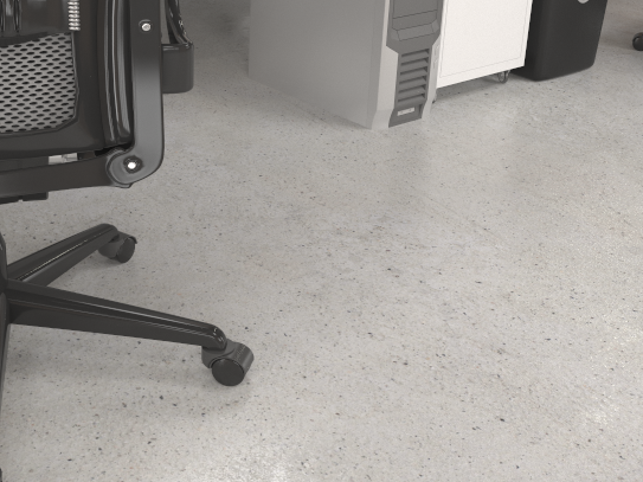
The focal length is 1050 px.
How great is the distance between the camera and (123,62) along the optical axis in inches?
50.0

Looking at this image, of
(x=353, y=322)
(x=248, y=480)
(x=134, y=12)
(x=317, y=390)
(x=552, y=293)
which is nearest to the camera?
(x=134, y=12)

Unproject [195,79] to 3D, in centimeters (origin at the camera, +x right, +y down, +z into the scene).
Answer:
(-36, -46, 299)

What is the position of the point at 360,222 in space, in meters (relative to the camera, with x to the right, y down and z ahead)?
(0.08, -0.04, 2.20)

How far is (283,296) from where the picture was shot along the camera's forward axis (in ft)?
6.23

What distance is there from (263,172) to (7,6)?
1253 mm

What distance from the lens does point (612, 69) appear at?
3.30m

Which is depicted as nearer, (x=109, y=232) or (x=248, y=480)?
(x=248, y=480)

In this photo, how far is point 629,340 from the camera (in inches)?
72.5

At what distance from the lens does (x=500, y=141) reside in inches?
105

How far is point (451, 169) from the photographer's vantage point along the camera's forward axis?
2482 mm

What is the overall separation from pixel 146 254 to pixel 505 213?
0.78 m

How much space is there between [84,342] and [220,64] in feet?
5.18

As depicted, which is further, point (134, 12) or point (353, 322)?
point (353, 322)

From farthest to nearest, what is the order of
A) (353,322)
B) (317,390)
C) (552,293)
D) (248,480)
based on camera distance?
(552,293)
(353,322)
(317,390)
(248,480)

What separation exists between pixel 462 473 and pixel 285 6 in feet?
5.43

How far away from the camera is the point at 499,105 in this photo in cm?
292

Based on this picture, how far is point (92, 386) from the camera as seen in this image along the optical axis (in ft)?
5.31

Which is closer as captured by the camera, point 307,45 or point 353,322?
point 353,322

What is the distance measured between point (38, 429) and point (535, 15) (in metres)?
2.06

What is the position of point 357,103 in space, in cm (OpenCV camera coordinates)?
(9, -36, 271)

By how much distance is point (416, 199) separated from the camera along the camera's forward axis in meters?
2.32

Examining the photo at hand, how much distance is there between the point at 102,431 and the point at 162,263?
1.70 feet
